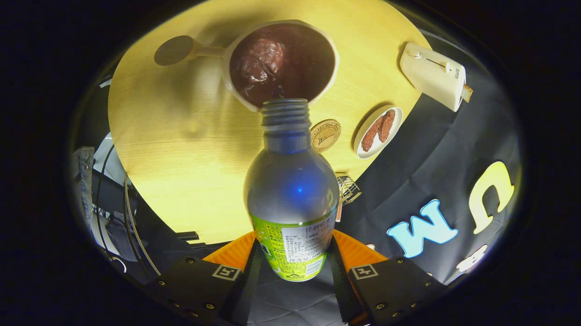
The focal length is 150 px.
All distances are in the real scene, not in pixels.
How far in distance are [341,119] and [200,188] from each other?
13.08 inches

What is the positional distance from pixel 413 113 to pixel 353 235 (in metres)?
0.81

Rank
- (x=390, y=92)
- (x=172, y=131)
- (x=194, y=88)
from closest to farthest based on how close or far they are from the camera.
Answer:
(x=194, y=88) < (x=172, y=131) < (x=390, y=92)

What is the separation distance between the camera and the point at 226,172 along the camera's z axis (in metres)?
0.27

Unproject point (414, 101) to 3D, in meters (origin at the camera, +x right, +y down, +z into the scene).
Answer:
(0.449, -0.271, 0.375)

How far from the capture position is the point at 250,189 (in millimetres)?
81

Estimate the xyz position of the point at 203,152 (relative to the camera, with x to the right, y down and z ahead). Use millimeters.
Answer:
(-137, -21, 214)

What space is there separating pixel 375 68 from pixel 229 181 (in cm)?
40.1

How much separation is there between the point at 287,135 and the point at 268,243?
0.08m

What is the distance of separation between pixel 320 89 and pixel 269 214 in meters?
0.11

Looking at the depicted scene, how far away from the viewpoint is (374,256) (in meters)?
0.08

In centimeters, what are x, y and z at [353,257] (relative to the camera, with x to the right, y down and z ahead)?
(4.3, 7.5, 8.0)

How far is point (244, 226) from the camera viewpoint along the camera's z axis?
0.49 metres

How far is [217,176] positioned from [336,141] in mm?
269

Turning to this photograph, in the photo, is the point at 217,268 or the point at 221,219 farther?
the point at 221,219

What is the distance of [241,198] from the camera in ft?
1.15

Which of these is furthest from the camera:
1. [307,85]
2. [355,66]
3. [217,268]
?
[355,66]

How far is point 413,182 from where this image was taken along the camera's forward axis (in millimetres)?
500

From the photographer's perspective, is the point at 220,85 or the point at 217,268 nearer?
the point at 217,268

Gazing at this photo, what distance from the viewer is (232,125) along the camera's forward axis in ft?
0.68

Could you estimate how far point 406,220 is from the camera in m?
0.52

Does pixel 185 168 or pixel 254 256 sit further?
pixel 185 168

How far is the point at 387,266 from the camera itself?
0.180 feet
